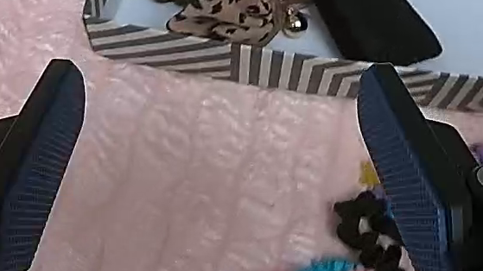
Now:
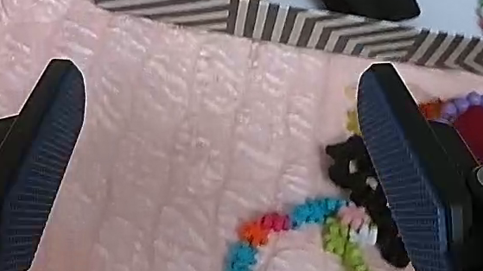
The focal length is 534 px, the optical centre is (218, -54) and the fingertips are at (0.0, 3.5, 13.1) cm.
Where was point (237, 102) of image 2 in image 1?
[241, 155]
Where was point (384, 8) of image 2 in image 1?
[401, 48]
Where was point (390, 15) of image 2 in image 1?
[407, 57]
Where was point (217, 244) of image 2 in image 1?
out of view
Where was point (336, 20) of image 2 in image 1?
[345, 66]
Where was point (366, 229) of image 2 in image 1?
out of view
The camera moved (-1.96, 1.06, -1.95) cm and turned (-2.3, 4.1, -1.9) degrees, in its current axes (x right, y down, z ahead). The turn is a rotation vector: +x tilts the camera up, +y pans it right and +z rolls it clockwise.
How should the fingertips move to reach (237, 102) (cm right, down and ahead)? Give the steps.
Same point in image 1: (241, 155)
Lens distortion: large, but it has little effect on this depth
Without the rotation = (241, 155) rotated by (2.3, -4.1, 1.9) degrees = (196, 131)
Shift in x = 196 − 237 = -41 px
Pixels from centre = 196 − 218 = -22 px
Depth = (focal length × move right − pixels from centre × move ahead) ÷ shift = (534 × (-1.96) − (-22) × (-1.95)) ÷ (-41) = (-1046.64 − 42.9) ÷ (-41) = -1089.54 ÷ (-41) = 26.6 cm
Right of the camera ≈ 0.9 cm
Down from the camera ≈ 8.0 cm
Offset = (right, down, depth) − fingertips = (0.9, 8.0, 26.6) − (0.0, 3.5, 13.1) = (0.9, 4.5, 13.5) cm
Between the fingers? no
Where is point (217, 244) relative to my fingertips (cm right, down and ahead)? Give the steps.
Same point in image 1: out of view, so can't triangulate
Estimated depth ≈ 20.8 cm
Right of the camera ≈ 0.0 cm
Down from the camera ≈ 13.1 cm
Offset = (right, down, depth) − fingertips = (0.0, 13.1, 20.8) − (0.0, 3.5, 13.1) = (0.0, 9.6, 7.7) cm
Between the fingers? no
